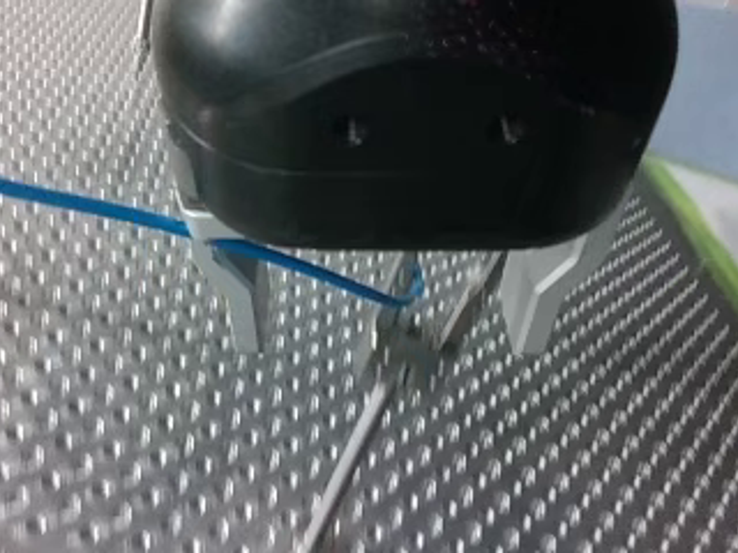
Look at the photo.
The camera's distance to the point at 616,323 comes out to 53.8 centimeters.
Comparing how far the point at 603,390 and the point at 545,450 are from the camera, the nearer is the point at 545,450.
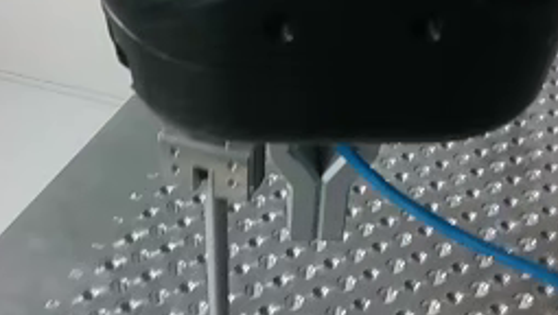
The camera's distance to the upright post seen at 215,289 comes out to 25.0 centimeters.
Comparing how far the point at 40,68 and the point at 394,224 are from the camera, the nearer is the point at 394,224.
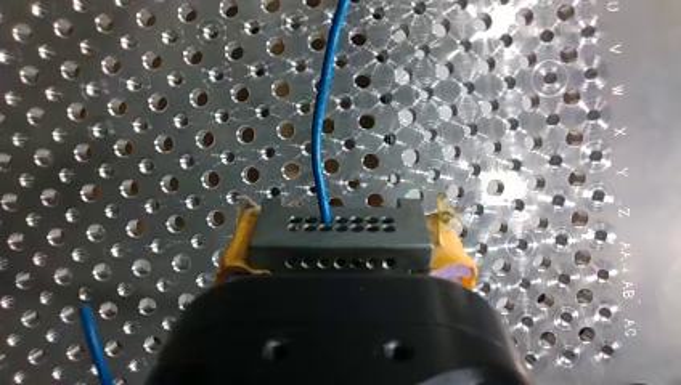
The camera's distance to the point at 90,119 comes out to 23.7 centimeters.
